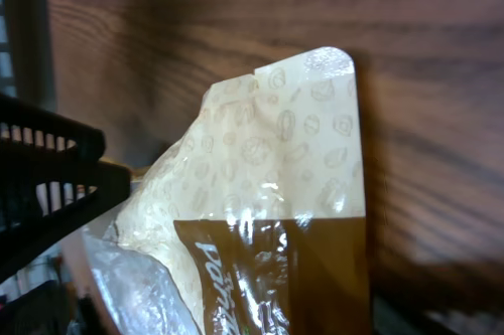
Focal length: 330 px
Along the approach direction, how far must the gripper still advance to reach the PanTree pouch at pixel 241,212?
0.6in

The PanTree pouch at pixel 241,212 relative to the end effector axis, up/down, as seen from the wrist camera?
0.8in up

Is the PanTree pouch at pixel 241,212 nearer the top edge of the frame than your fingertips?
yes

